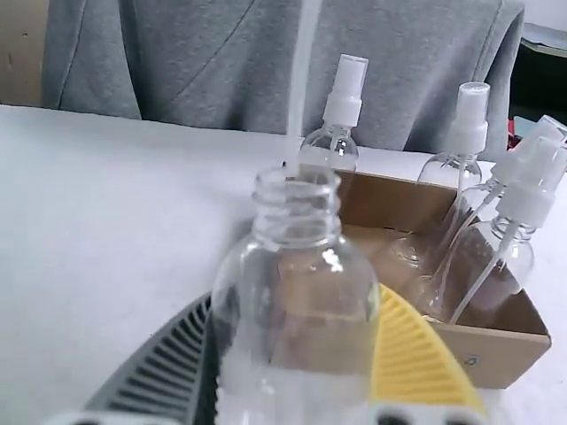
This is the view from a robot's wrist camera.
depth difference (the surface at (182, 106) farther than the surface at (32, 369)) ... 0.23 metres
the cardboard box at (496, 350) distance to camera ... 0.20 metres
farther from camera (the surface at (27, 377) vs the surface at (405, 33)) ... the surface at (405, 33)
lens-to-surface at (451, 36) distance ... 0.39 metres
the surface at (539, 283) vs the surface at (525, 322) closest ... the surface at (525, 322)
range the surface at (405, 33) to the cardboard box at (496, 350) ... 0.30 metres
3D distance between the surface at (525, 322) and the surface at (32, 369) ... 0.25 metres
